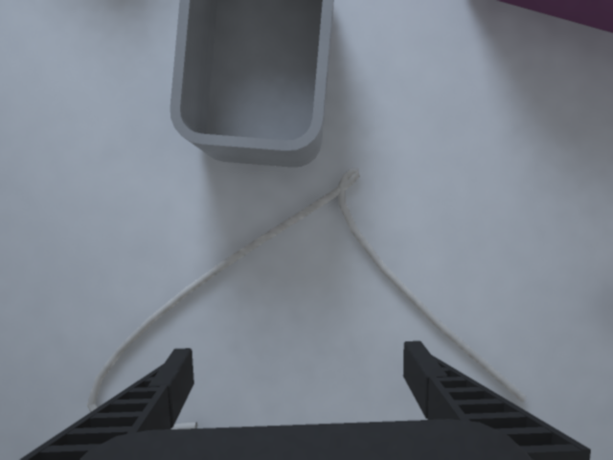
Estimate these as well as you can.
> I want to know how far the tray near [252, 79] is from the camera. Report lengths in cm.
Depth: 21.0cm.
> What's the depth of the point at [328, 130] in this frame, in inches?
8.3in.
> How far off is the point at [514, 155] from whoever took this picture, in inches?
Roughly 8.2in from the viewpoint.
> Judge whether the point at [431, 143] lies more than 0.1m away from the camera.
yes
